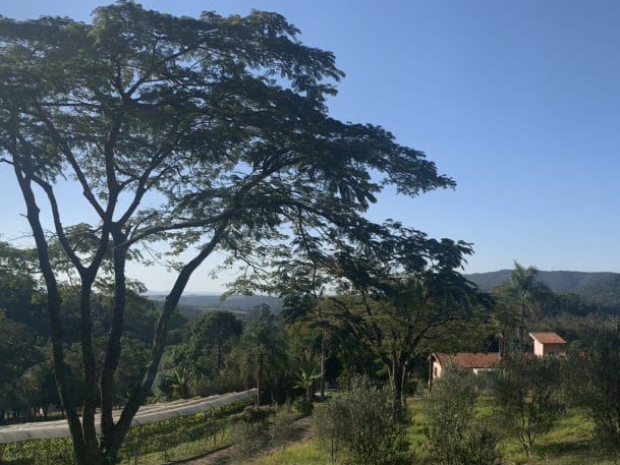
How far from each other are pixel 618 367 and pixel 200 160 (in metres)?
10.1

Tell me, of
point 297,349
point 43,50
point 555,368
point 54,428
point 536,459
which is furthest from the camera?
point 297,349

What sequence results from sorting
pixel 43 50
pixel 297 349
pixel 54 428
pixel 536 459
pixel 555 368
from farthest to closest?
pixel 297 349 → pixel 54 428 → pixel 555 368 → pixel 536 459 → pixel 43 50

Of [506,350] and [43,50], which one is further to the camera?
[506,350]

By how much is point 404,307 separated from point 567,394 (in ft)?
25.8

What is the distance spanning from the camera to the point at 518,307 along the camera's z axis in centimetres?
4585

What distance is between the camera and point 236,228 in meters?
16.8

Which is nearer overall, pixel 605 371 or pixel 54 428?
pixel 605 371

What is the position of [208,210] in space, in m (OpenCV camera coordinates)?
(-2.19, -0.48, 16.48)

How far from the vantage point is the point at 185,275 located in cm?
1726

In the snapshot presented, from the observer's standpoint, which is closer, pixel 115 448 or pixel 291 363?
pixel 115 448

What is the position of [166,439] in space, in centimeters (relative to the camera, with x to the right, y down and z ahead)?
(-708, 1015, 3760)

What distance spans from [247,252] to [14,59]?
6.32 m

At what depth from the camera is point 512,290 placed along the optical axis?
51241mm

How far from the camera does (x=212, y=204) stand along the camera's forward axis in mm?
16372

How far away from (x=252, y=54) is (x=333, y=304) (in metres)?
5.60

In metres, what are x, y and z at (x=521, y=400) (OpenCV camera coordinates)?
(6.50, 5.17, 23.59)

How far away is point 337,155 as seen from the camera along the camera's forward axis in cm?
1455

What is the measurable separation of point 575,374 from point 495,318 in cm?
1089

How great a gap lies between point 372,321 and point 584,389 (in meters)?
5.09

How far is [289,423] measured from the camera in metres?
33.5

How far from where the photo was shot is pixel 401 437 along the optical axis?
65.1ft

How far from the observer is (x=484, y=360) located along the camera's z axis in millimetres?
58855
